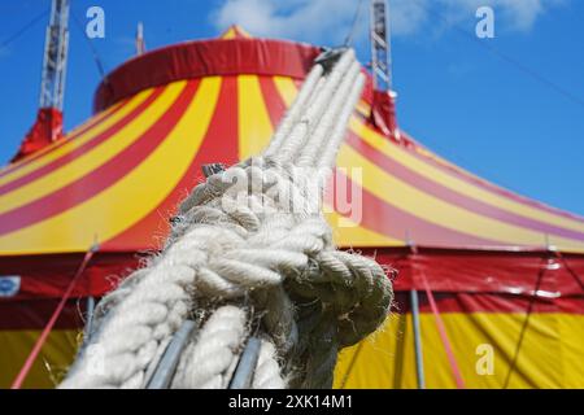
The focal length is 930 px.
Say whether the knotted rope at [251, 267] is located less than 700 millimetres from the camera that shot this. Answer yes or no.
no
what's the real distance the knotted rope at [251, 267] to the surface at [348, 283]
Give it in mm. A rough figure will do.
approx. 127 millimetres
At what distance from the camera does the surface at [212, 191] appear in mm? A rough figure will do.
approx. 1138 millimetres
